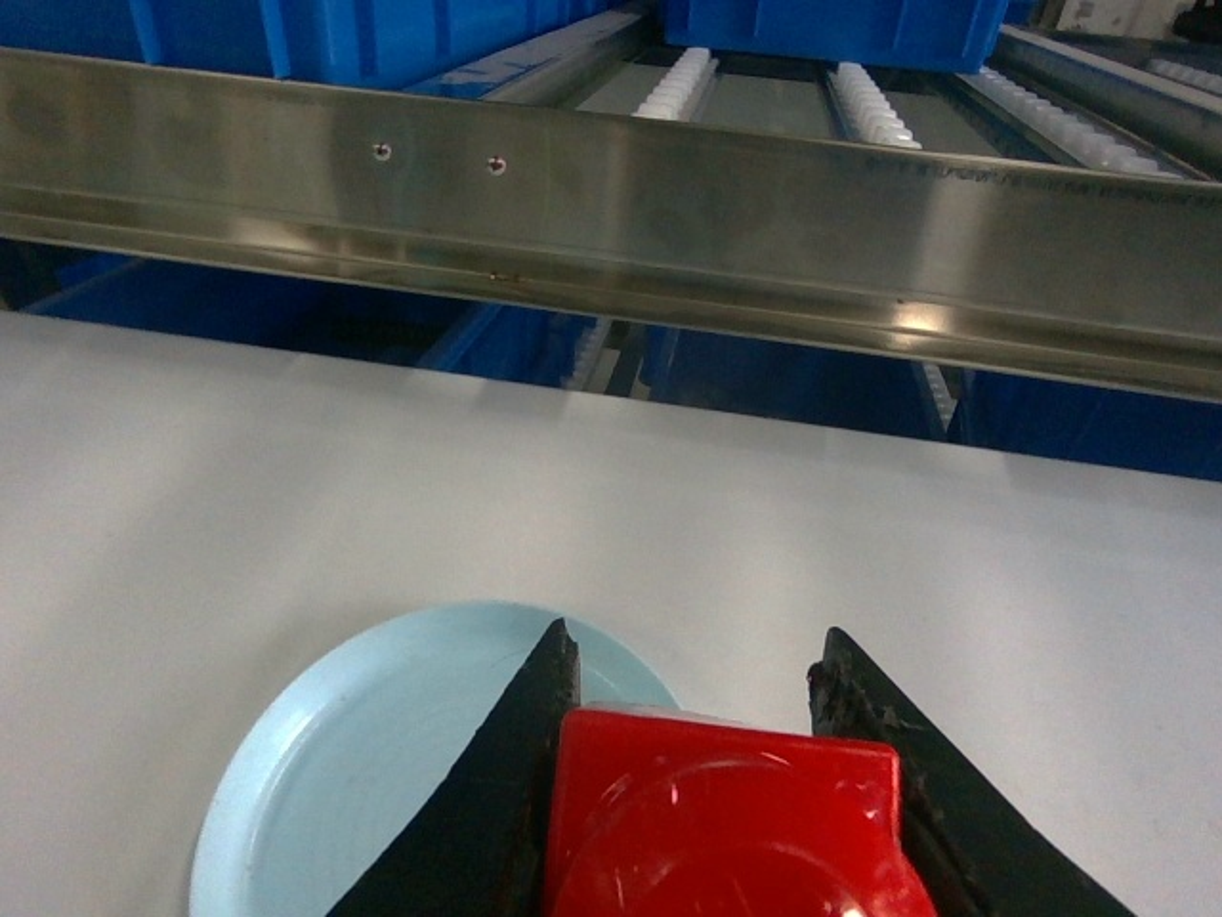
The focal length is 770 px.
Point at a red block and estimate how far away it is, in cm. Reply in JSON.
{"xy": [736, 824], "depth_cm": 6.4}
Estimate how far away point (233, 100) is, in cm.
35.3
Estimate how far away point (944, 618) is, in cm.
37.2
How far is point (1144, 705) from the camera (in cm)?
34.3
